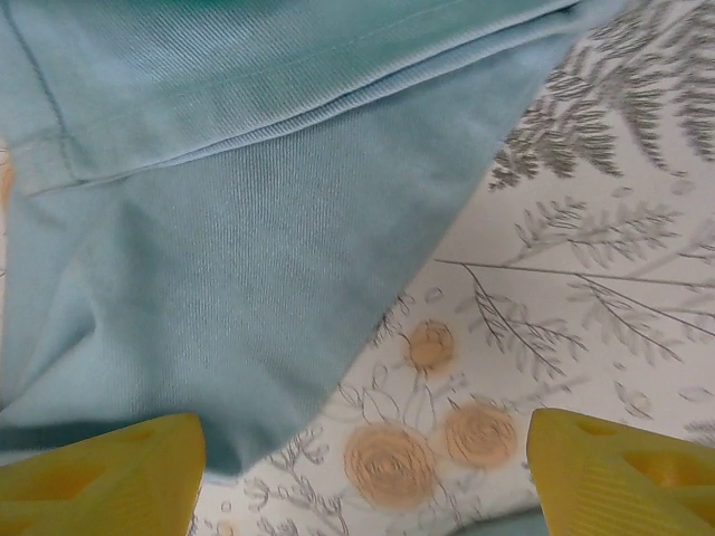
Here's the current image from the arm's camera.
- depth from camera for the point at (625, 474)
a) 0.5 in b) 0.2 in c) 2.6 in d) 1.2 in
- c)
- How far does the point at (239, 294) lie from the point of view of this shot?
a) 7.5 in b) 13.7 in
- a)
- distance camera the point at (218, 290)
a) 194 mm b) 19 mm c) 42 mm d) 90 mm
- a)
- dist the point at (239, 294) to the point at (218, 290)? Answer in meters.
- 0.011 m.
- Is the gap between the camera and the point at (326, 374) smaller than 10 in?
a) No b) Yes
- b)
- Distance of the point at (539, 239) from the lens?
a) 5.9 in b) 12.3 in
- a)
